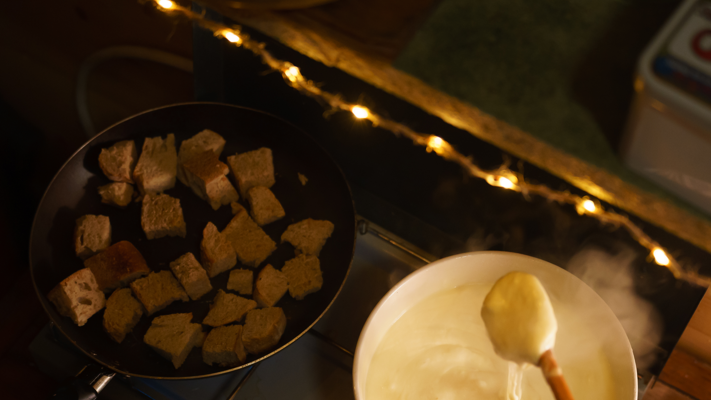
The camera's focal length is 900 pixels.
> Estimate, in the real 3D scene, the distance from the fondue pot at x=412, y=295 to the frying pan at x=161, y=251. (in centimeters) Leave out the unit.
24.8
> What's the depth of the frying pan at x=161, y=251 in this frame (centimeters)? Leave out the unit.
79.5
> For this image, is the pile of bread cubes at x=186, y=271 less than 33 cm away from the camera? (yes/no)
no
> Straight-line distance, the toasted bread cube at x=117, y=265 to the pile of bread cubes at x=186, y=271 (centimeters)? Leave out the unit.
5.8
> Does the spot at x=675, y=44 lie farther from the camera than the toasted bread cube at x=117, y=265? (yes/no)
no
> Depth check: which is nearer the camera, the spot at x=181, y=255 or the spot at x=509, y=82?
spot at x=509, y=82
